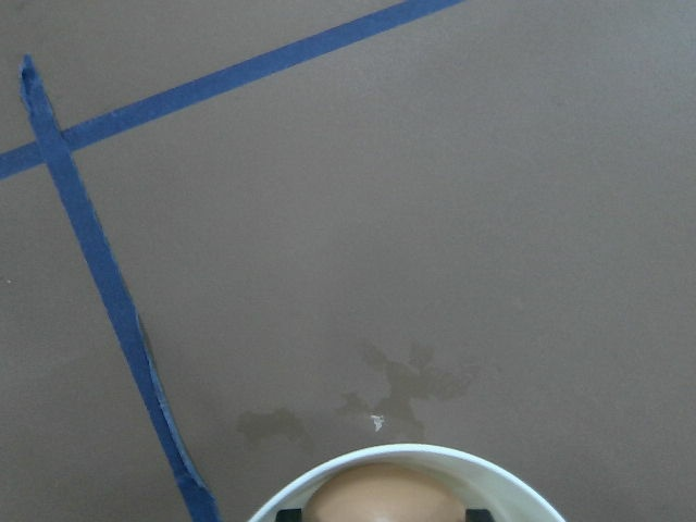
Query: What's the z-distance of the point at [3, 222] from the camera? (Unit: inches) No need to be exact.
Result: about 8in
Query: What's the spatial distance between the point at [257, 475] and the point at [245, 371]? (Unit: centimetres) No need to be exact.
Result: about 4cm
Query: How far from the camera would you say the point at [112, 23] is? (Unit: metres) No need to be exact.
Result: about 0.21m
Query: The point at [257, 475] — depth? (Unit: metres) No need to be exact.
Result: about 0.18m
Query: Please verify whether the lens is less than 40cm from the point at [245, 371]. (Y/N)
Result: Y
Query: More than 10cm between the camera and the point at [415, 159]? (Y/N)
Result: Y
